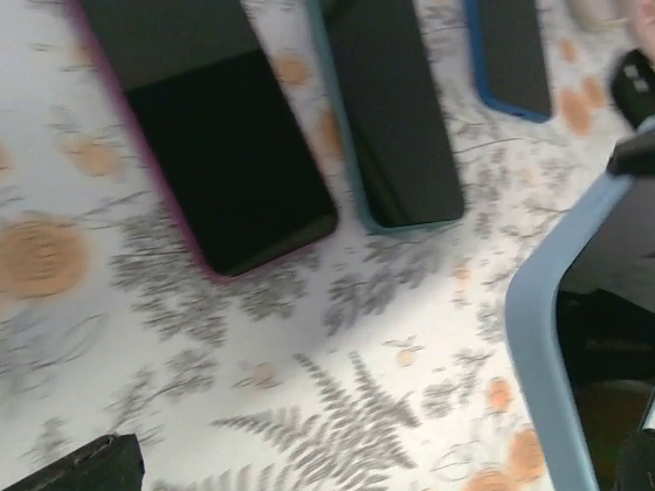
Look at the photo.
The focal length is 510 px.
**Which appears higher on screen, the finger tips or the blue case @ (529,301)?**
the blue case @ (529,301)

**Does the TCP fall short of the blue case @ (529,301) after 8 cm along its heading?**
no

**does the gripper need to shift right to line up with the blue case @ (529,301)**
yes

